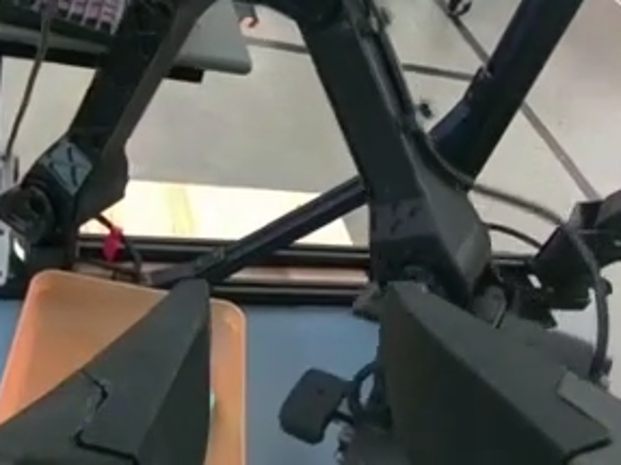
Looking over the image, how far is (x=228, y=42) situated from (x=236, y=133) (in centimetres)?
144.2

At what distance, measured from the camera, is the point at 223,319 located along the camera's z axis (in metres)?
0.634

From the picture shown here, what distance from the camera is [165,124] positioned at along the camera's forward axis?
2.323 meters

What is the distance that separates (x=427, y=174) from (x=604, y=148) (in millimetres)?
3143

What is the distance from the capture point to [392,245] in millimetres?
434

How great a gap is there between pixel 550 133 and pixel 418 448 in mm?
3346

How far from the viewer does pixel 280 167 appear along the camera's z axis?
2.358 metres

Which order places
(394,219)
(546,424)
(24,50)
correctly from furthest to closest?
(24,50) → (394,219) → (546,424)

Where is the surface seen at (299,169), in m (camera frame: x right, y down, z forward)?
(-0.043, -0.215, 2.385)

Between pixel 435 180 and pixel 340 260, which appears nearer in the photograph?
pixel 435 180

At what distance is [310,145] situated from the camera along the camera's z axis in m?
2.501

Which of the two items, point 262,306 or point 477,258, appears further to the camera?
point 262,306

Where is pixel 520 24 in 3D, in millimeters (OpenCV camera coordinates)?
(174, -174, 596)

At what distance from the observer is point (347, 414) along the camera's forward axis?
0.552 m

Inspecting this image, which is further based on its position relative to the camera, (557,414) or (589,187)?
(589,187)

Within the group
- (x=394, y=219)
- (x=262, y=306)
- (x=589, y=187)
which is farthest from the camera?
(x=589, y=187)

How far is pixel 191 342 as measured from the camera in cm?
8.2

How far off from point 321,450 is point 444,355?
0.567 m

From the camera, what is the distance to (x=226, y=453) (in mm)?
589

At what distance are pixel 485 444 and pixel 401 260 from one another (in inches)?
14.21

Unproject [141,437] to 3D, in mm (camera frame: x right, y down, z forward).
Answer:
(-15, 18, 61)

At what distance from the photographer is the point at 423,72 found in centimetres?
331.0

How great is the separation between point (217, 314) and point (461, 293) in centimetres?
27.2
